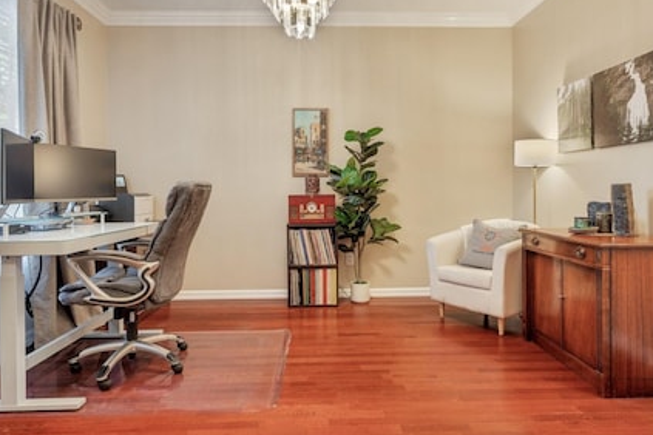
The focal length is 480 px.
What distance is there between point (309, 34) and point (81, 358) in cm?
232

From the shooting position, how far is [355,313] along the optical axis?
4090 mm

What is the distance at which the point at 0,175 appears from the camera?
266 centimetres

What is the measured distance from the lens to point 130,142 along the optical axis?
4507 millimetres

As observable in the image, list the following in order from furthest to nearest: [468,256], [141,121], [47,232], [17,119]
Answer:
[141,121] > [468,256] > [17,119] > [47,232]

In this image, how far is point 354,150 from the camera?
180 inches

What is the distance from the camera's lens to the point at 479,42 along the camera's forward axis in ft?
15.0

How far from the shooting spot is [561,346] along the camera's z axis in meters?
2.89

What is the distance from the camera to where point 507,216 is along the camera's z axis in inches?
182

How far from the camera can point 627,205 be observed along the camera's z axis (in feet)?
8.91

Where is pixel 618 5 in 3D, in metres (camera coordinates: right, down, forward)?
(1.79, -1.31, 2.90)

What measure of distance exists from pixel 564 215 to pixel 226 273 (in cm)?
296

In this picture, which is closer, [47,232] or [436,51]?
[47,232]

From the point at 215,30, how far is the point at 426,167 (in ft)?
7.89

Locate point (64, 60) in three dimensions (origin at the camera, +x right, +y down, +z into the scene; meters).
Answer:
(-1.95, -1.17, 3.48)

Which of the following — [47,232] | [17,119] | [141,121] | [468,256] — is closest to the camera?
[47,232]

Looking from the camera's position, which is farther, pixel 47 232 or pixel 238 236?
pixel 238 236

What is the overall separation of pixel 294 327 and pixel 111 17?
3.29 metres

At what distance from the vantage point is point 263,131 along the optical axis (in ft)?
14.9

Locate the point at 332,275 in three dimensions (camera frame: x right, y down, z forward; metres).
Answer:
(0.05, 0.51, 4.37)

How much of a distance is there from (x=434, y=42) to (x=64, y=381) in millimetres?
4026

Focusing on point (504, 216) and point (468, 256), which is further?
point (504, 216)

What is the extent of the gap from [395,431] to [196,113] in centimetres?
342
